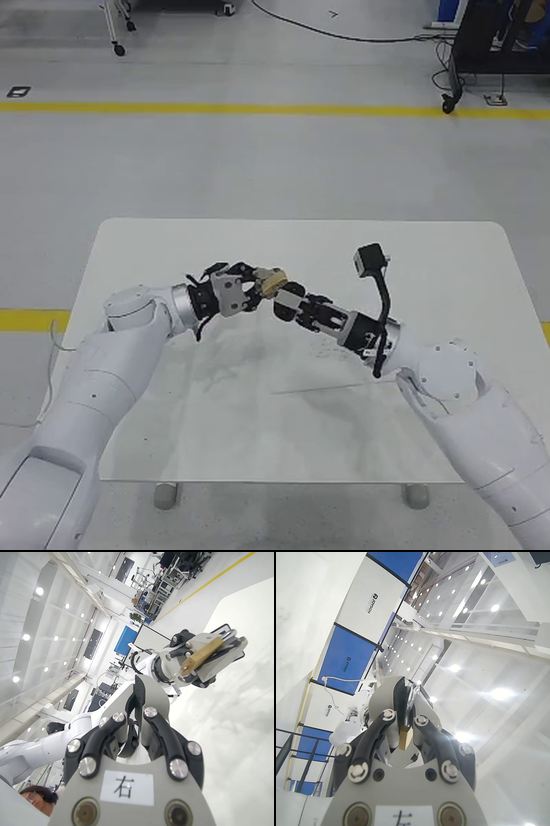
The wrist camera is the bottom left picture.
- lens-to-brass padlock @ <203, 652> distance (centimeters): 12.3
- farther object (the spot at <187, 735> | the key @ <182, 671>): spot at <187, 735>
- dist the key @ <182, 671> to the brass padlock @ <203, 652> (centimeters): 3.0
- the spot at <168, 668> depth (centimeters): 22.0
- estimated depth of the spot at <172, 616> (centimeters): 383.2
